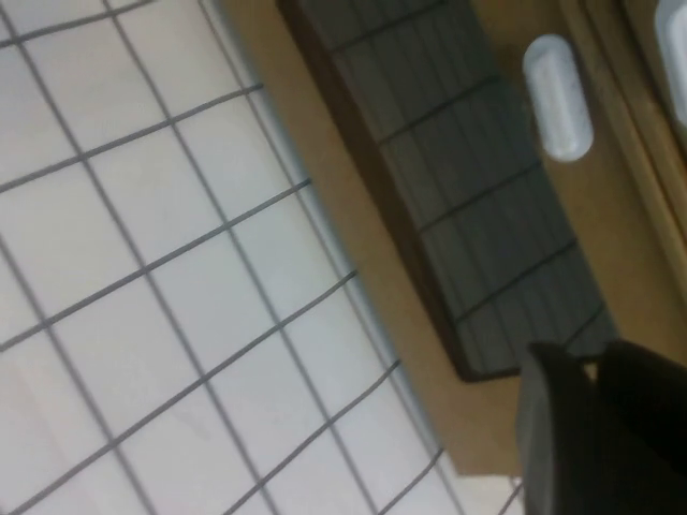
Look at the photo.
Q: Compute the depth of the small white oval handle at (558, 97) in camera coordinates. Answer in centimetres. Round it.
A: Approximately 21 centimetres
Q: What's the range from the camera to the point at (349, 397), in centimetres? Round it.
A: Approximately 29 centimetres
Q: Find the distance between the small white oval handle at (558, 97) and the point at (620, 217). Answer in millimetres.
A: Approximately 43 millimetres
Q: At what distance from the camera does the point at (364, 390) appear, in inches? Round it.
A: Approximately 12 inches
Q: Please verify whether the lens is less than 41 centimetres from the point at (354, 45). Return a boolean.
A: True
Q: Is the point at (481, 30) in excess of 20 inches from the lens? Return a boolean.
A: False
